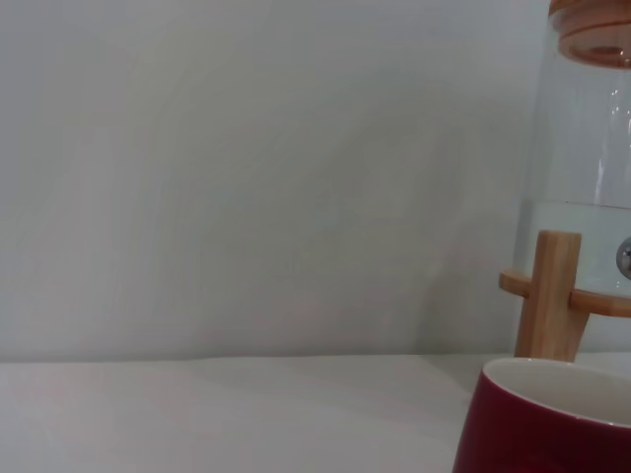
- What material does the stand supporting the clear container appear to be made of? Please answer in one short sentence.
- The stand appears to be made of wood.
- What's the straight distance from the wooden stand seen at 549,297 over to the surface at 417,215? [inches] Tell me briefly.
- approx 7.6 inches
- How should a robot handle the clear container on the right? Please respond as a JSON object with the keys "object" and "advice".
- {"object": "clear container", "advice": "Keep it upright, move it slowly, and avoid knocking it, as it may be fragile and may hold liquid."}
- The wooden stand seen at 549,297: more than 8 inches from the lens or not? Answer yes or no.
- Yes
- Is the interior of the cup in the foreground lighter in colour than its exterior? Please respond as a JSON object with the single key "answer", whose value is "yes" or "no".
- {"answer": "yes"}
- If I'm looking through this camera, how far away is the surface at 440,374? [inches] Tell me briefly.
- 20.7 inches.
